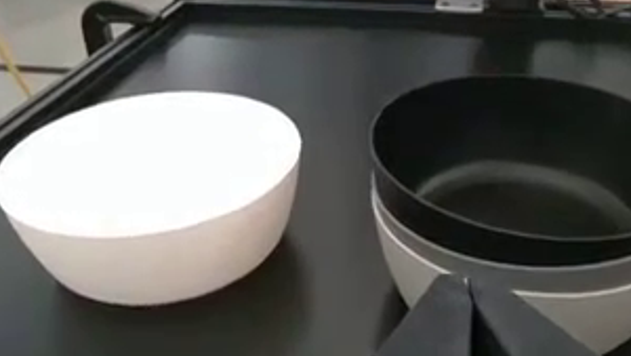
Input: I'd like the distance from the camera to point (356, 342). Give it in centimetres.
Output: Roughly 33.6 cm.
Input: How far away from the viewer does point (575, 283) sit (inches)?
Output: Roughly 10.0 in.
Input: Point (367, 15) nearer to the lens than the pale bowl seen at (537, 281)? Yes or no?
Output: No.
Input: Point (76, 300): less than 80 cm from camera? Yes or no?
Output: Yes.
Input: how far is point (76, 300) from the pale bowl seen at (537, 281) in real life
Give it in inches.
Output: Roughly 9.8 in.
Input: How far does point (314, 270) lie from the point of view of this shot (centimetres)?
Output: Roughly 38.6 cm.
